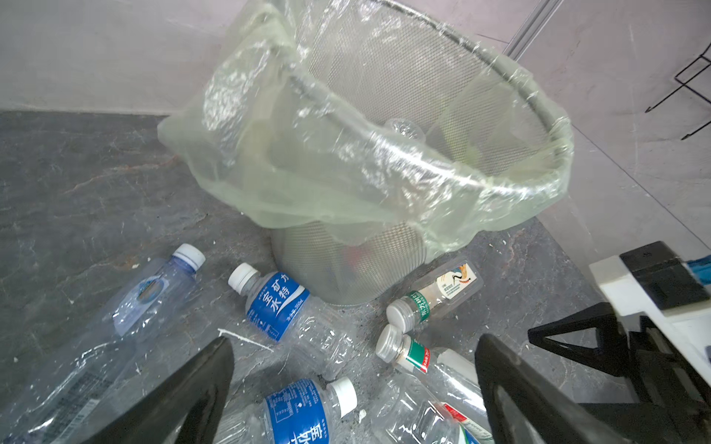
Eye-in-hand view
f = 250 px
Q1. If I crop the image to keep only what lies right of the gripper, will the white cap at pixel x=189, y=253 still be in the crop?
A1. No

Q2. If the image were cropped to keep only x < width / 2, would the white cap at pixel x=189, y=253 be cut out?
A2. No

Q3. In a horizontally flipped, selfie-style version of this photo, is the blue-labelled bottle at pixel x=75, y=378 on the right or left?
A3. Right

